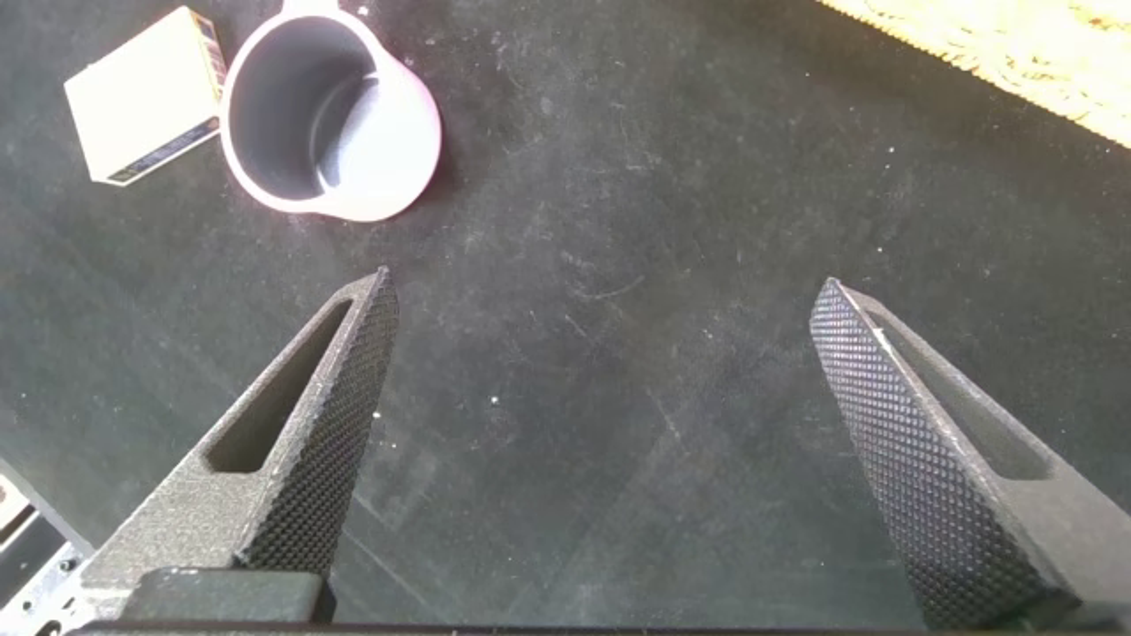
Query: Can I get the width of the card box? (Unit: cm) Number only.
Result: 6.7
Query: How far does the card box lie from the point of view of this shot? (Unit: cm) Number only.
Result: 31.6
